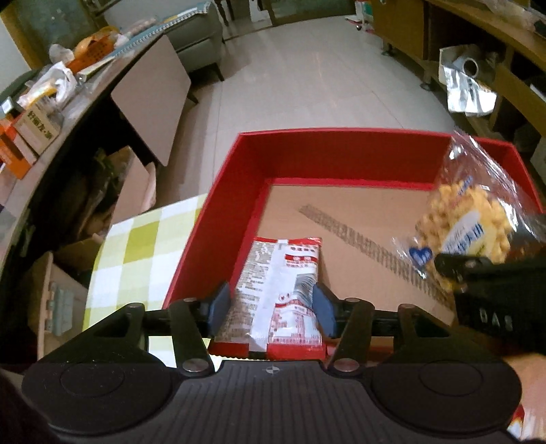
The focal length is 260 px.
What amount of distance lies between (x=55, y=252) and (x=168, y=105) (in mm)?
574

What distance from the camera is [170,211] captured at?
0.318m

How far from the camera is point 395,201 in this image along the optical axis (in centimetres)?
23.5

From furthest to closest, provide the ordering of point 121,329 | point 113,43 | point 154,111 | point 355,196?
point 113,43, point 154,111, point 355,196, point 121,329

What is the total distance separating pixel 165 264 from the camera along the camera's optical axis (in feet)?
0.894

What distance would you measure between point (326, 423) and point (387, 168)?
0.780ft

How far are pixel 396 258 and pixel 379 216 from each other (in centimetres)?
4.6

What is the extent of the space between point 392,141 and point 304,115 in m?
0.666

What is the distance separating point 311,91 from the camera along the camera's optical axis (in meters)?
0.869

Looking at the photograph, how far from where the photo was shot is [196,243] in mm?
194

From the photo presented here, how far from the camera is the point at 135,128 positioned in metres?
0.529

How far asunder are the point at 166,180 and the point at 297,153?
67.4 cm

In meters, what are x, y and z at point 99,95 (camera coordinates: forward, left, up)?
(0.392, 0.366, 0.288)

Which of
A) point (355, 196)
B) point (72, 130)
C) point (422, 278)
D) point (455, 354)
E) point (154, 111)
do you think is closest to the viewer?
point (455, 354)

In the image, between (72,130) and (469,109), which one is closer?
(72,130)

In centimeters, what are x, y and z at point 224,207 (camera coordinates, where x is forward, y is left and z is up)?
(22.6, 4.3, 2.1)

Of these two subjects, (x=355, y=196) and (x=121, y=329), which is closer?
(x=121, y=329)

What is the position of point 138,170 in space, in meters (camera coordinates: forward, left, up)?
(0.546, 0.323, 0.146)

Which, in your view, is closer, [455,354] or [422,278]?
[455,354]

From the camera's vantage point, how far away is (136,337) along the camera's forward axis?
0.069 m

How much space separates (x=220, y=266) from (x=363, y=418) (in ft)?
0.622

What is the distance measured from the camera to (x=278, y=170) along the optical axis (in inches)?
10.88

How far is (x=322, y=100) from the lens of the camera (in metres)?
0.821
